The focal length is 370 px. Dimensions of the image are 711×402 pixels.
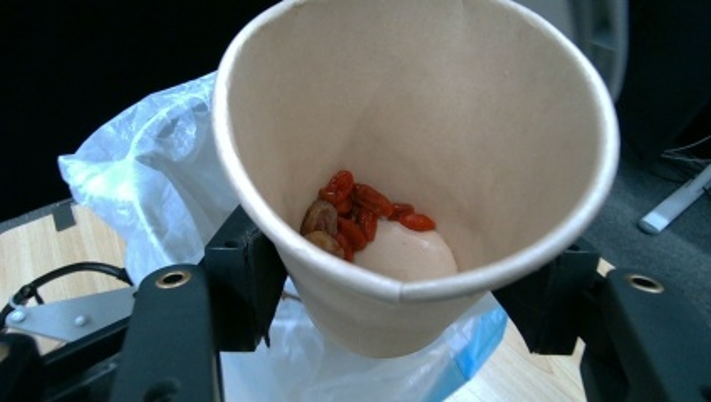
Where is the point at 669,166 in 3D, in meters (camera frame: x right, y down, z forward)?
(1.364, -0.148, 1.565)

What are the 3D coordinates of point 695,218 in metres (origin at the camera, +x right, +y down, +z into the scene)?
(1.279, 0.067, 1.361)

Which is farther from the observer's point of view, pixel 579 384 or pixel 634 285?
pixel 579 384

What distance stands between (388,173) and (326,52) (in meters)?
0.063

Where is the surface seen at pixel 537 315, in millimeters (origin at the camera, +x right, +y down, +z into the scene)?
(39, 24, 77)

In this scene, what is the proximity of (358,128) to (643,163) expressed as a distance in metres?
1.749

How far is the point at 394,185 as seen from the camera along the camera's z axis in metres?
0.146

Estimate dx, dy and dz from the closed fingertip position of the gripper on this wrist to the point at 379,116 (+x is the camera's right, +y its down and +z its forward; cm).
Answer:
(-0.1, -3.3, 0.4)

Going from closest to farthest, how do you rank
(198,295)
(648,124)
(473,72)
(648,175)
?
(198,295)
(473,72)
(648,124)
(648,175)

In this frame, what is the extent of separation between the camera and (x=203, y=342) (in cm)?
5.5

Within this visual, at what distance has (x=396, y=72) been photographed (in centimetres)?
9.8

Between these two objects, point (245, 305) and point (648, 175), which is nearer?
point (245, 305)

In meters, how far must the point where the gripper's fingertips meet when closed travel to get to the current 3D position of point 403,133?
0.031

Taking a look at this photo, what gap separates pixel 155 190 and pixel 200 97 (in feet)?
0.265

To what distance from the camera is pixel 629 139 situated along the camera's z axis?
1457 millimetres

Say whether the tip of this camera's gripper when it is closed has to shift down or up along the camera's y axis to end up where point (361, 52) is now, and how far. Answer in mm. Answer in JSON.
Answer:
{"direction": "up", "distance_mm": 44}

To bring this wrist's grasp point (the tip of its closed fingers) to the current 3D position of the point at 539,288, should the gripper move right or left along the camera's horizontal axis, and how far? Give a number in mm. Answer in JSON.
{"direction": "right", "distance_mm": 29}

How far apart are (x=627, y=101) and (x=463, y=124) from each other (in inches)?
68.15

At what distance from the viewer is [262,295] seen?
7.9 cm

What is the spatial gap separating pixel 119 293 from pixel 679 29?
65.87 inches

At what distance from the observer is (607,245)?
1263 millimetres

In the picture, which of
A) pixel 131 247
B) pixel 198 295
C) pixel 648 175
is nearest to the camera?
pixel 198 295

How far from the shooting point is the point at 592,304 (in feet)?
0.229

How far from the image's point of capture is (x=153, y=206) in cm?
16.8

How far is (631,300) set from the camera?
62 millimetres

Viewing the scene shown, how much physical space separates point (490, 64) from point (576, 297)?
0.181 ft

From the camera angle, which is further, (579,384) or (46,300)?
(46,300)
